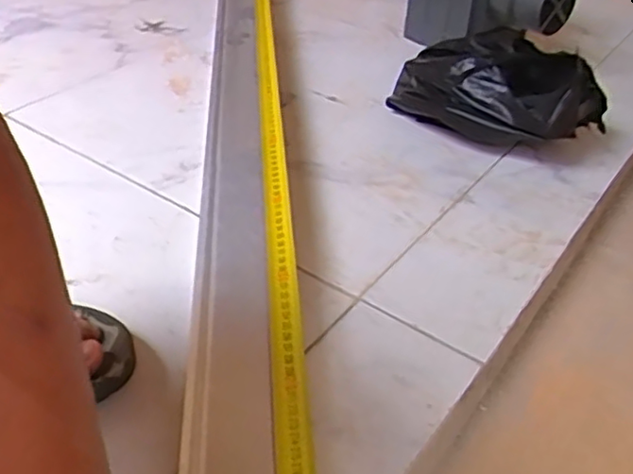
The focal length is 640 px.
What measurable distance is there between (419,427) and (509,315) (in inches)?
5.15

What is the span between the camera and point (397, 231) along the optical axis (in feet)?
1.93

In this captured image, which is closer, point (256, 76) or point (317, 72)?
point (256, 76)

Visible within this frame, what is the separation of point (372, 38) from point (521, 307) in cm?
54.0

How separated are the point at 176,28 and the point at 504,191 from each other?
21.70 inches

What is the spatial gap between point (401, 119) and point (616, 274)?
0.28 meters

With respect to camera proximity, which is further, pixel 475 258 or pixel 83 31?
pixel 83 31

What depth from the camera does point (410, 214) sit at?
1.989 feet

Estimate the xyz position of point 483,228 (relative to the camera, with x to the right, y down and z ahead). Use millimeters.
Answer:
(155, -8, 597)

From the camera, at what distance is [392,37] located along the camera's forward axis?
90.3 centimetres

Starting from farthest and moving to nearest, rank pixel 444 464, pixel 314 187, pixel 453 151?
pixel 453 151, pixel 314 187, pixel 444 464

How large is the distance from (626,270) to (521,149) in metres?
0.16

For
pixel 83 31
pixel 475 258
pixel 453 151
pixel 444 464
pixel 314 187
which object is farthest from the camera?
pixel 83 31

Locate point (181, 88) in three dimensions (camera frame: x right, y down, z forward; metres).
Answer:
(-0.168, -0.186, 0.801)

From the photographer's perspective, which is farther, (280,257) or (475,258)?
(475,258)

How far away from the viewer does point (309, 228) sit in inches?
22.71

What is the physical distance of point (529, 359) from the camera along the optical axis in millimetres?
517

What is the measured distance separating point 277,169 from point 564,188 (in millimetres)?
293

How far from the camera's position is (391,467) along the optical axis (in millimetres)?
403

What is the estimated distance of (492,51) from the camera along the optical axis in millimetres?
673

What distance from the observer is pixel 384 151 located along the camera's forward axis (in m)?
0.70

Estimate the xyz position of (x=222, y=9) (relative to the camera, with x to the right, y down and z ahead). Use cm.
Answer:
(-13.3, -32.2, 91.0)

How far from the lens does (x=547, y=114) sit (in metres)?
0.64
